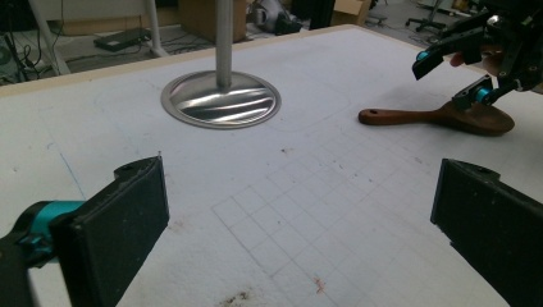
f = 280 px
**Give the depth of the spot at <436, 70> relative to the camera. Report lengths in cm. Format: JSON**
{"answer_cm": 52.6}

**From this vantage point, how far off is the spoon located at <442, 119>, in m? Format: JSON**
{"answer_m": 0.359}

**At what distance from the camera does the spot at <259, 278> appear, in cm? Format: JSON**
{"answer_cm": 18.2}

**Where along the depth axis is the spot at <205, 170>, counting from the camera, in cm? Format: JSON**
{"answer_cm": 25.3}

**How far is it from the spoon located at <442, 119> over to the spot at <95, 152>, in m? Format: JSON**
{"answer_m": 0.400}

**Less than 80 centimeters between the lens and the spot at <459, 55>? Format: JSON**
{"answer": true}

